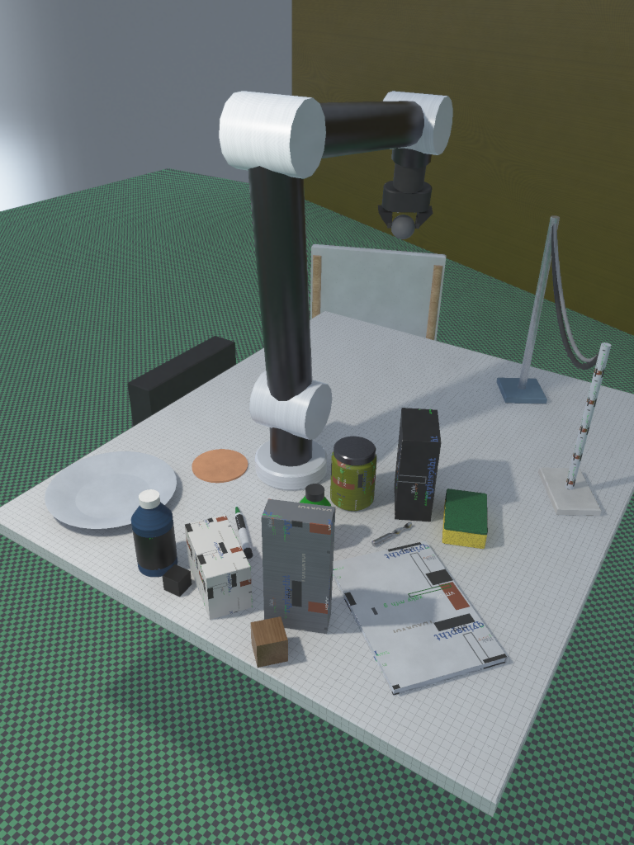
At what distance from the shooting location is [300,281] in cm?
108.6

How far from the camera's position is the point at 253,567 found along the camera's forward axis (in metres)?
1.111

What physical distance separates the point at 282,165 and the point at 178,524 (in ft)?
1.968

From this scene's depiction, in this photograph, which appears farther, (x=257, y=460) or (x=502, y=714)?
(x=257, y=460)

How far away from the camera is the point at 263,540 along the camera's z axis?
3.042 feet

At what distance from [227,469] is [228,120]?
61.8 centimetres

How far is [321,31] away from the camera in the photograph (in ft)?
16.938

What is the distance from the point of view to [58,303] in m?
3.972

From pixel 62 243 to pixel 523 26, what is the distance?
3165 mm

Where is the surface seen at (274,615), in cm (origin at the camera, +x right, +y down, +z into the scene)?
(-6.0, 27.0, 99.7)

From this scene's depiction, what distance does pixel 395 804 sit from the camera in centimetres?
158.6

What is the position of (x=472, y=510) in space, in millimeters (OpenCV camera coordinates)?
(259, 146, 1185)

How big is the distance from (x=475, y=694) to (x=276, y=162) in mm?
745

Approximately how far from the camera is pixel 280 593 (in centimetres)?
97.3

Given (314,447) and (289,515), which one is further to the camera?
(314,447)

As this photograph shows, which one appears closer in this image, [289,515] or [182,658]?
[289,515]

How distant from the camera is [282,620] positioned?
3.283 ft
